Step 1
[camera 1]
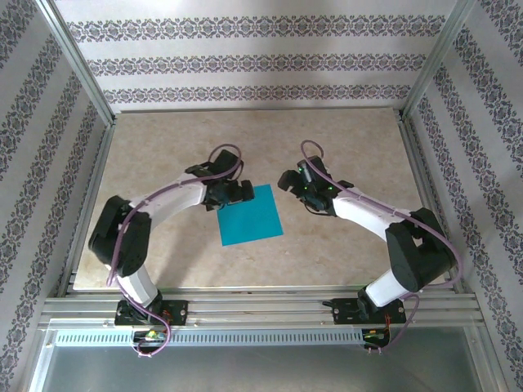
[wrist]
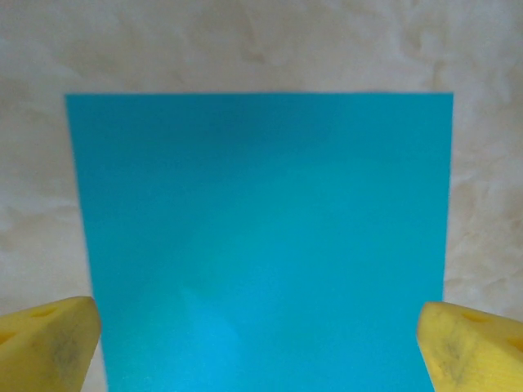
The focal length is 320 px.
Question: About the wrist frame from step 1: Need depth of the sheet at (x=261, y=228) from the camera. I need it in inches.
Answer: 6.3 in

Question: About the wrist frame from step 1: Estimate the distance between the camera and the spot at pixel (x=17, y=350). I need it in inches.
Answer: 2.5 in

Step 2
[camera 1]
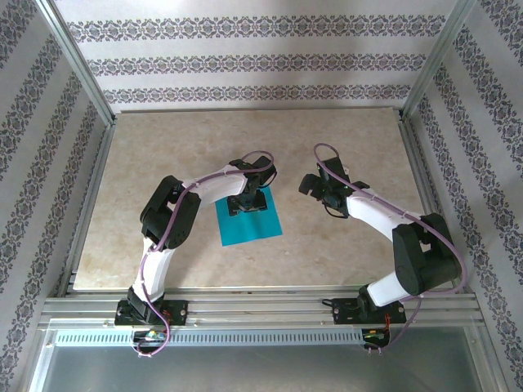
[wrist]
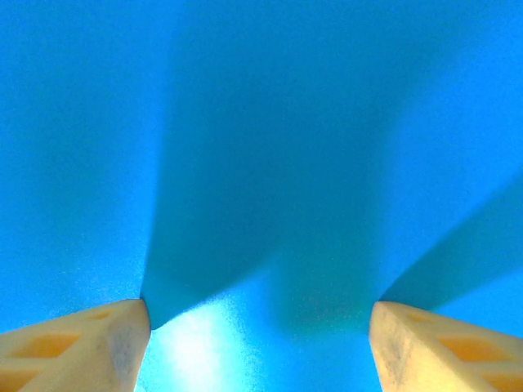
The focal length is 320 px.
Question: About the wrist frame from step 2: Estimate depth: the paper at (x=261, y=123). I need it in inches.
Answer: 2.9 in

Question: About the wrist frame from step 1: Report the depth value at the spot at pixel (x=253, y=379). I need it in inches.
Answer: 6.8 in

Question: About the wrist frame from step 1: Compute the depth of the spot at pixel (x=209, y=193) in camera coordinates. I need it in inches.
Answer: 5.9 in

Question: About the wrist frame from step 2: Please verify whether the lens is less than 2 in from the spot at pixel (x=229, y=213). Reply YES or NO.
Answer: NO

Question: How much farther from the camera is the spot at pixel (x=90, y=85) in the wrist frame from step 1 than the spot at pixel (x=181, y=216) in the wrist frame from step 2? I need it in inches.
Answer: 2.0 in

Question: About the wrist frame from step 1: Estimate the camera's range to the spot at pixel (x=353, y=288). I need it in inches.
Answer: 7.1 in

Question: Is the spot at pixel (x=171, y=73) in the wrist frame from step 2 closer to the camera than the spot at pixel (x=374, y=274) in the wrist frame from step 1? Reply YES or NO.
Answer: YES

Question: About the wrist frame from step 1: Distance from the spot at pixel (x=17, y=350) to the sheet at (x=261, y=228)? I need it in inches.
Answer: 4.3 in

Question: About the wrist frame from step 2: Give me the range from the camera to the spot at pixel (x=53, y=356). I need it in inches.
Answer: 2.8 in

